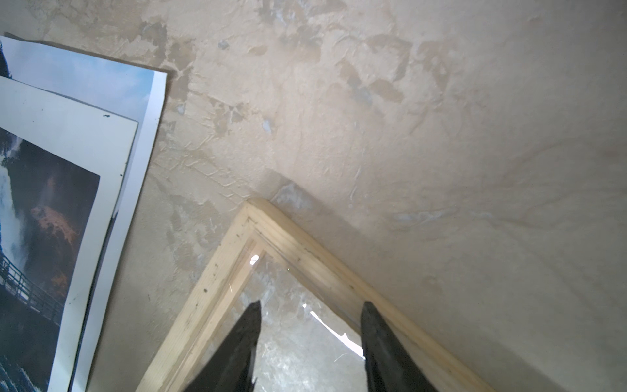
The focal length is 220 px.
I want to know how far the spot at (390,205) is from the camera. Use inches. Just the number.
4.6
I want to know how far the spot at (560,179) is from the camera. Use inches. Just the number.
3.8
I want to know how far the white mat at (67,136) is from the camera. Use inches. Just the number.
8.0
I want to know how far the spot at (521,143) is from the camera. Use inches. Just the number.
4.0
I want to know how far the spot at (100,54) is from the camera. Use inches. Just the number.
7.9
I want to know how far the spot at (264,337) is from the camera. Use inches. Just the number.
5.3
